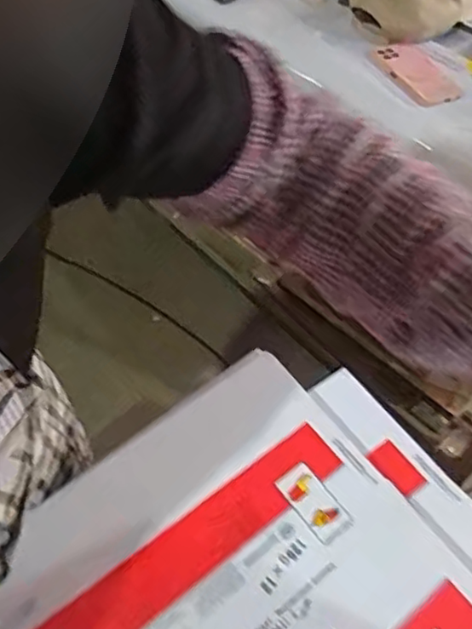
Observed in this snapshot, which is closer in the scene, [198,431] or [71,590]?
[71,590]

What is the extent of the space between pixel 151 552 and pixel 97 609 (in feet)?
0.19

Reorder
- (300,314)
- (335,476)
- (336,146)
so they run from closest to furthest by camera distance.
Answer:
(336,146)
(335,476)
(300,314)

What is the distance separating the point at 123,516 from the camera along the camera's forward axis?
520 mm

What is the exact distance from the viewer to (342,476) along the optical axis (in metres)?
0.55

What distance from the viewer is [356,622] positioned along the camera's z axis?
48.6cm

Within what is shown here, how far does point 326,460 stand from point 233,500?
0.09m

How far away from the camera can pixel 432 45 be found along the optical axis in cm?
103.3

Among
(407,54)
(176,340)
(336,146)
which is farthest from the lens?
(176,340)

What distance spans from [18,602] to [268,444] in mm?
238

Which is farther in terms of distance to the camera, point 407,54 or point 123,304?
point 123,304

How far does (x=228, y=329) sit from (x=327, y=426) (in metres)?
1.10

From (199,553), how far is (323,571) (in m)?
0.10

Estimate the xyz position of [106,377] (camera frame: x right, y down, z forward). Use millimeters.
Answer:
(-363, 173, 1683)

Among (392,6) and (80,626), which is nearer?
(80,626)

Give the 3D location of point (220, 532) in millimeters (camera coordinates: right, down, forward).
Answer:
(-14, 180, 517)

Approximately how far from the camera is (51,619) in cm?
47.6

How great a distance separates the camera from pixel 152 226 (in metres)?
1.74

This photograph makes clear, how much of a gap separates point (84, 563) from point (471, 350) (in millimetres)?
370

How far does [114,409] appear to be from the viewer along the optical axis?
1.65 meters

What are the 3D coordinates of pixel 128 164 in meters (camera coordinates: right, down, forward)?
(-0.048, -0.067, 0.263)

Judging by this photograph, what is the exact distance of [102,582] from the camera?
493 mm

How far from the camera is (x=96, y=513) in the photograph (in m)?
0.52
